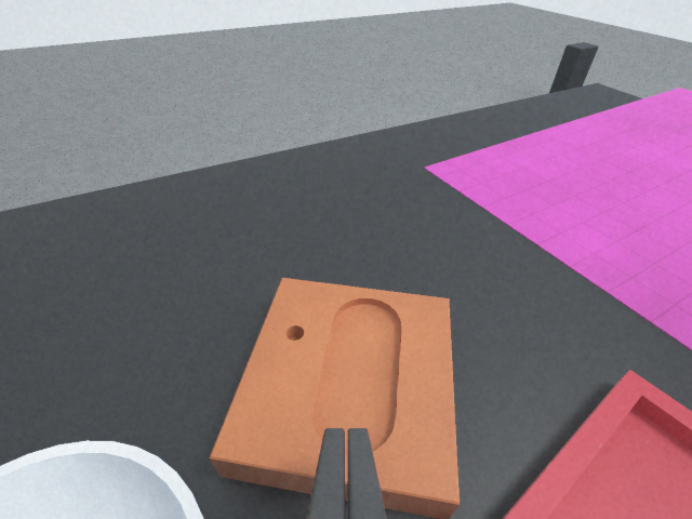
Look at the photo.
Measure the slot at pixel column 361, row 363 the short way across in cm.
3
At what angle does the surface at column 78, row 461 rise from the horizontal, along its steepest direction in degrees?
75
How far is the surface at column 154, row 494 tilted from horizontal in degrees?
65
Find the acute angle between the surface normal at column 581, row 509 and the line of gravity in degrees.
0
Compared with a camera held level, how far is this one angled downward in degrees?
43
